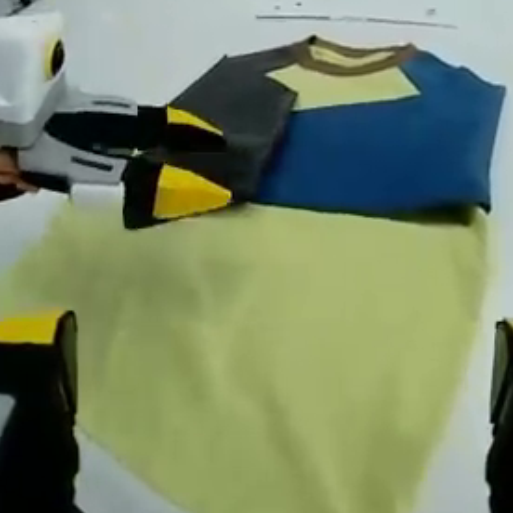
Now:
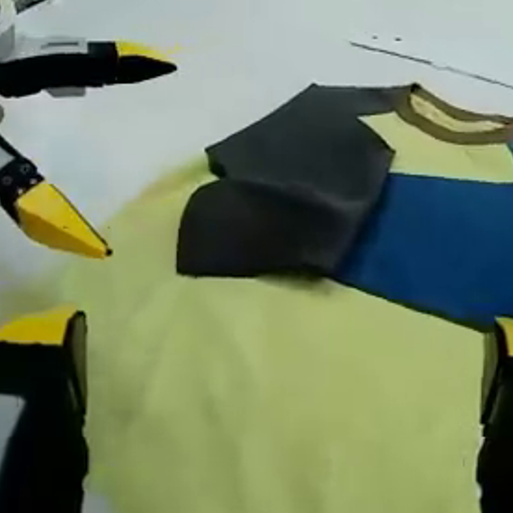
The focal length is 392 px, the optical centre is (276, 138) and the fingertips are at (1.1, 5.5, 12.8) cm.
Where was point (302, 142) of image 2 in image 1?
[215, 102]
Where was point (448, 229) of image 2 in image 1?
[350, 144]
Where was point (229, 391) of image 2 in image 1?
[183, 313]
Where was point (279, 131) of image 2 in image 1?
[195, 98]
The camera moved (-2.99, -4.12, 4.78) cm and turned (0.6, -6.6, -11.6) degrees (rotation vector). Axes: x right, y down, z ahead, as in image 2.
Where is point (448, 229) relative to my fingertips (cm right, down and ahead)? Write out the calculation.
Same point in image 1: (350, 144)
Lens distortion: too large to triangulate
Depth by eye ≈ 25.5 cm
Right of the camera ≈ 12.3 cm
Down from the camera ≈ 6.5 cm
From the fingertips = (right, down, depth) - fingertips = (12.3, 6.5, 25.5) - (1.1, 5.5, 12.8) = (11.2, 1.0, 12.7) cm
Is that point where the fingertips would close? no
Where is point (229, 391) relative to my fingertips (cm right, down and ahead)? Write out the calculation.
Same point in image 1: (183, 313)
Lens distortion: too large to triangulate
Depth by eye ≈ 19.1 cm
Right of the camera ≈ -2.7 cm
Down from the camera ≈ 14.6 cm
From the fingertips = (right, down, depth) - fingertips = (-2.7, 14.6, 19.1) - (1.1, 5.5, 12.8) = (-3.8, 9.1, 6.3) cm
Is that point where the fingertips would close? no
